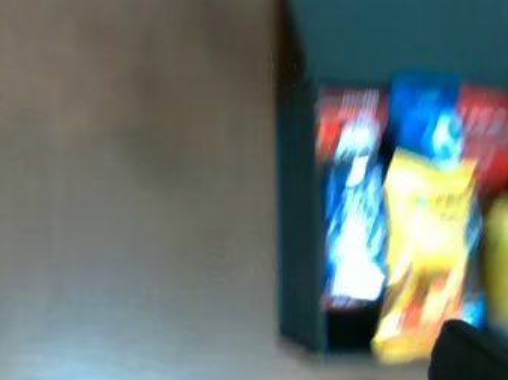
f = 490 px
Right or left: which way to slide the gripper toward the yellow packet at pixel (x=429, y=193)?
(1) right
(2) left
1
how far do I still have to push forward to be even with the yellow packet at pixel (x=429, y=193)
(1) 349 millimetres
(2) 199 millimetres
2
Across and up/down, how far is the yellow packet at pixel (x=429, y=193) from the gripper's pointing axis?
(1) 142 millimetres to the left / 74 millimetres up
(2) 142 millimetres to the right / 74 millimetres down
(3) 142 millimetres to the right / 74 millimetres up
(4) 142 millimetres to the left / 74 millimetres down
2
